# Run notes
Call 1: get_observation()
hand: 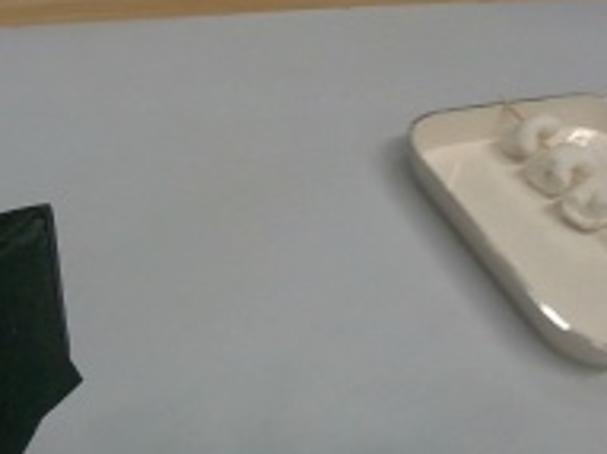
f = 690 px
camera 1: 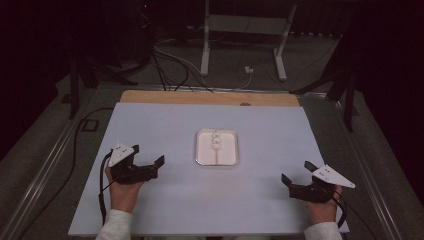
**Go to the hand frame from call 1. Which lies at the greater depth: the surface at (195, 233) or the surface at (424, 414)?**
the surface at (195, 233)

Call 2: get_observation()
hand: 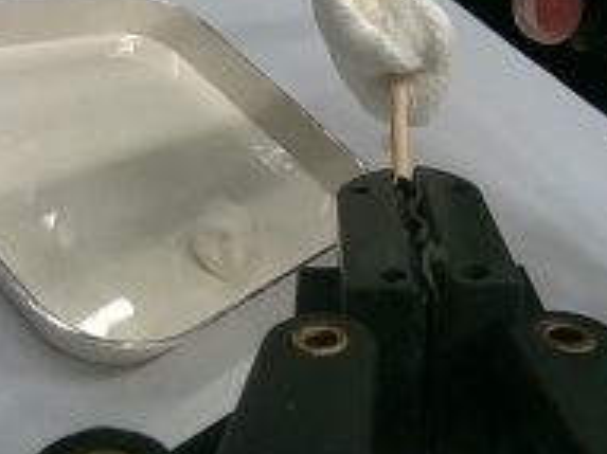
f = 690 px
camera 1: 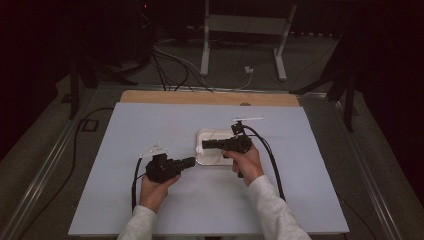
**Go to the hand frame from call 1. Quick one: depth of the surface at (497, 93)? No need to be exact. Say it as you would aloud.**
forty centimetres

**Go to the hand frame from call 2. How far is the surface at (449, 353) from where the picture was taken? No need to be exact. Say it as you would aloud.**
eight centimetres

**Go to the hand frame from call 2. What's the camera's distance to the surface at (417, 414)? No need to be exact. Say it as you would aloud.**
eight centimetres

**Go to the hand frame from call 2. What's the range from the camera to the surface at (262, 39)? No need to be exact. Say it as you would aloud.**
thirty-six centimetres

